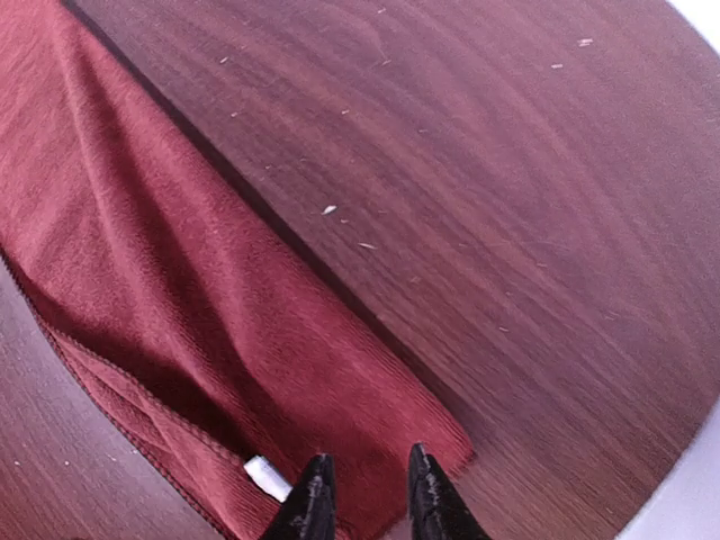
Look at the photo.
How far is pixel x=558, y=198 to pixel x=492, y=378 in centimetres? 9.2cm.
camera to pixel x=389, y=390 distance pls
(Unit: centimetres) 16.1cm.
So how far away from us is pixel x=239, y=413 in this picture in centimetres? 15.4cm.
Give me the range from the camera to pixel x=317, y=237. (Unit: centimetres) 16.8cm.
